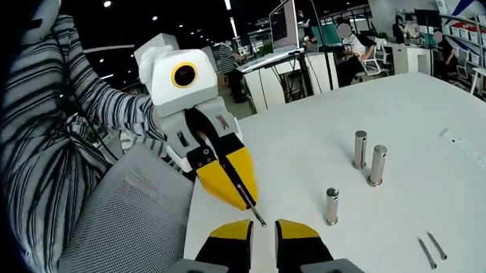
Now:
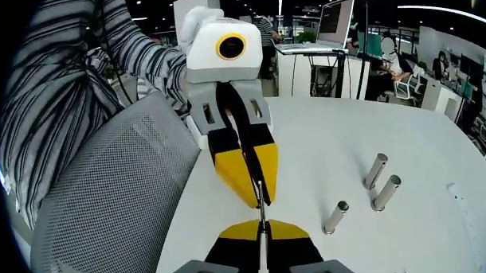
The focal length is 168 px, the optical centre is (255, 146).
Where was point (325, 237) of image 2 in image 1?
[331, 228]
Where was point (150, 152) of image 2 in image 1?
[148, 199]
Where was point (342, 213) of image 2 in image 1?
[335, 199]
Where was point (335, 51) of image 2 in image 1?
[291, 53]
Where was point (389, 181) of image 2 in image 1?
[376, 153]
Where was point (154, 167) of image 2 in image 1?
[154, 212]
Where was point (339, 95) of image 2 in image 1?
[311, 94]
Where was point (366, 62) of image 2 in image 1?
[329, 53]
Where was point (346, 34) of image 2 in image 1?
[297, 33]
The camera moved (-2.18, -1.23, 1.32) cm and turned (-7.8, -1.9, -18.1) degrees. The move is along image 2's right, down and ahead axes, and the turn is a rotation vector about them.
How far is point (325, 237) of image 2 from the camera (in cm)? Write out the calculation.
Same point in image 1: (331, 228)
Lens distortion: too large to triangulate
Estimated depth ≈ 18.4 cm
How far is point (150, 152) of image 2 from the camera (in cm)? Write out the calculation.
Same point in image 1: (148, 199)
Lens distortion: too large to triangulate
Estimated depth ≈ 24.8 cm
